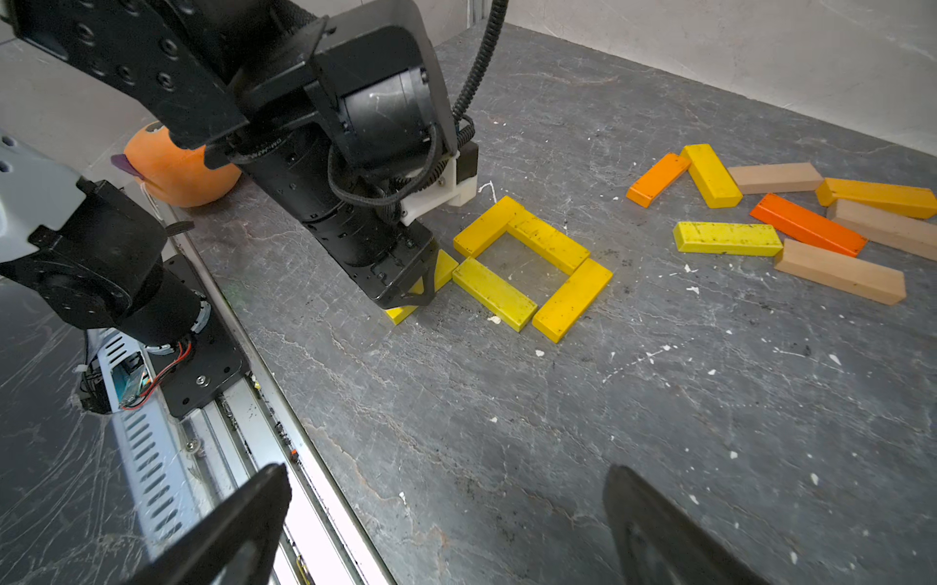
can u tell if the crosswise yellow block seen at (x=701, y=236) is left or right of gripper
Right.

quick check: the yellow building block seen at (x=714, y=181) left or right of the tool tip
Right.

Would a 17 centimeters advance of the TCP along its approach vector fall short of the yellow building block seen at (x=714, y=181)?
Yes.

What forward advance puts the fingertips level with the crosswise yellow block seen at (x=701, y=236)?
0.267 meters.

